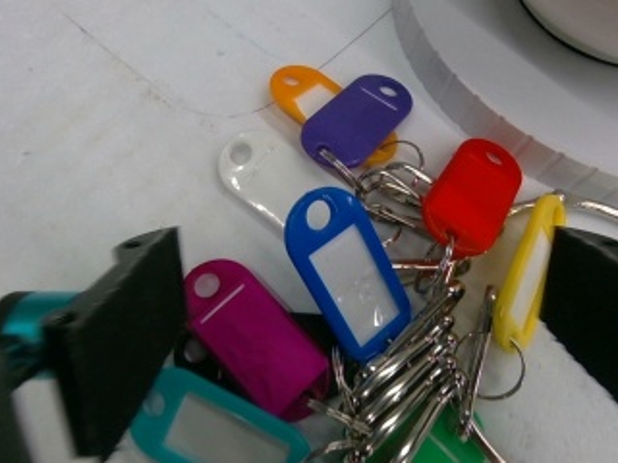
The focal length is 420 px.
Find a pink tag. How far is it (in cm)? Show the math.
Location: (269, 355)
Edges: (194, 268), (306, 401)
Apparent size = √((306 − 194)² + (401 − 268)²) = 174 px
Actual size ≈ 4.5 cm
Depth = focal length × actual size ÷ apparent size = 420 × 4.5 ÷ 174 = 10.9 cm
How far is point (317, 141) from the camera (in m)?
0.122
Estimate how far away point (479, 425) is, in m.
0.105
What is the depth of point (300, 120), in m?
0.133
